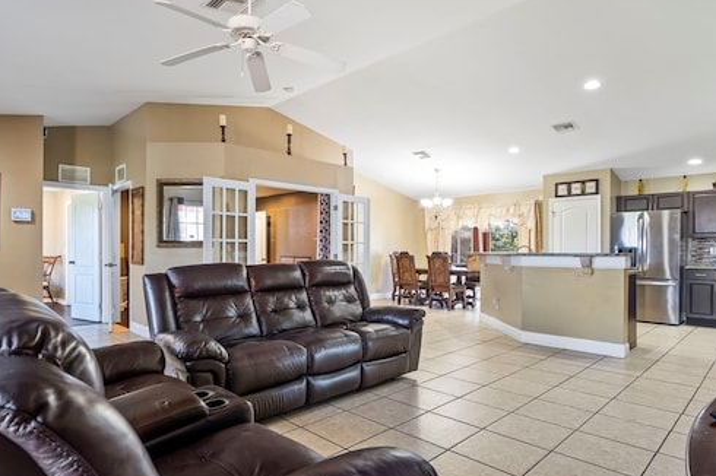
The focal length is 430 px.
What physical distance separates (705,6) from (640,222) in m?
3.87

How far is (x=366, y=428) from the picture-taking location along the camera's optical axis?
2.69 m

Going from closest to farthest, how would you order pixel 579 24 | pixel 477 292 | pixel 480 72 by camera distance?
1. pixel 579 24
2. pixel 480 72
3. pixel 477 292

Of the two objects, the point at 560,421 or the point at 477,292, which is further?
the point at 477,292

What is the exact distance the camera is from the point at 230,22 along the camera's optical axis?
276 cm

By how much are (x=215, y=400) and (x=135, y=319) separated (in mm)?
4520

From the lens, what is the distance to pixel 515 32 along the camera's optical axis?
4.20 m

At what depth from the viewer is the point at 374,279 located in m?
9.62

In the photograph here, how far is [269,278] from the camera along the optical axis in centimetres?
353

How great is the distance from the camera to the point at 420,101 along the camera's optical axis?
5.74 m

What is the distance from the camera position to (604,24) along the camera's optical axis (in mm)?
3966

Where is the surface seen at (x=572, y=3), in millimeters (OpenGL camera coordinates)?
(1766, 1942, -3737)

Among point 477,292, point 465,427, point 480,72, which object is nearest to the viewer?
point 465,427

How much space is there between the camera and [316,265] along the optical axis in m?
3.92

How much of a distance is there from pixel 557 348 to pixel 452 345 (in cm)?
114

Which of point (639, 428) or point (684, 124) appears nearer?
point (639, 428)

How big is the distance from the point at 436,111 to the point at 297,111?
201 centimetres

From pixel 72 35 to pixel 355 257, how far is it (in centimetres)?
469

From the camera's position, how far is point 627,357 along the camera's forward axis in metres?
4.60

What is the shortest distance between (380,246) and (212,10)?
22.3ft

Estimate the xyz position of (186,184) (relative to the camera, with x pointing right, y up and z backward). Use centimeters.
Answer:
(-217, 67, -538)

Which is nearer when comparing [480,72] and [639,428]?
[639,428]

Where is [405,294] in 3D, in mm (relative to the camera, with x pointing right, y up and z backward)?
(943, -1147, -8824)
